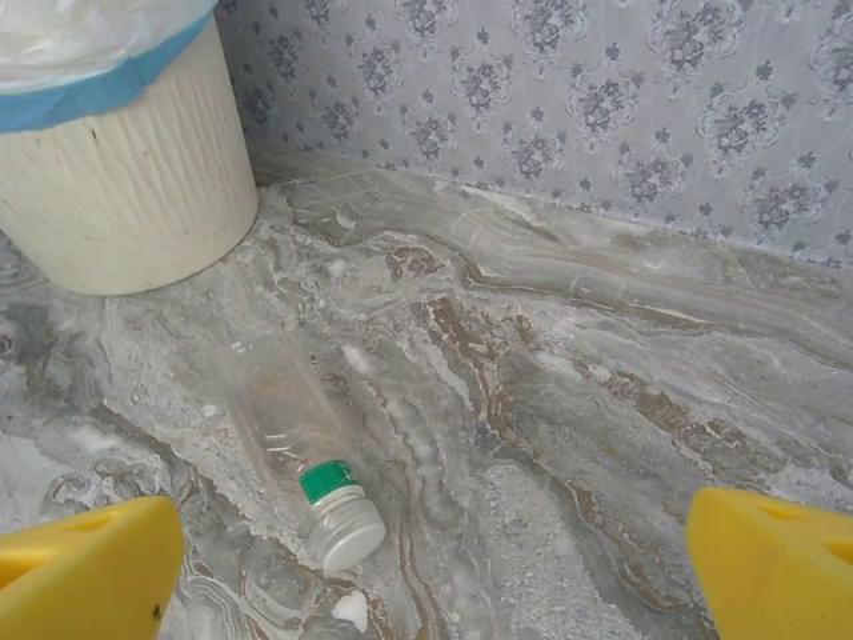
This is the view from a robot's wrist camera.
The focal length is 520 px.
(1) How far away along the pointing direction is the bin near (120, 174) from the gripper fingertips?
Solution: Looks like 326 mm.
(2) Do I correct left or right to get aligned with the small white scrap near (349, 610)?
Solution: Looks like left.
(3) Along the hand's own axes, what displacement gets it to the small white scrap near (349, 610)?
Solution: The gripper should go 45 mm to the left, 199 mm down and 124 mm forward.
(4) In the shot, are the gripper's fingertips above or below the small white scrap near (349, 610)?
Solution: In the shot, the gripper's fingertips are above the small white scrap near (349, 610).
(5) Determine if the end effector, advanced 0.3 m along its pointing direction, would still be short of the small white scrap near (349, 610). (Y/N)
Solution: N
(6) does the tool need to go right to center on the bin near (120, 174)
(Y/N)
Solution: N
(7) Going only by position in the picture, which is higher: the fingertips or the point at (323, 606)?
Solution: In the picture, the fingertips appear higher than the point at (323, 606).
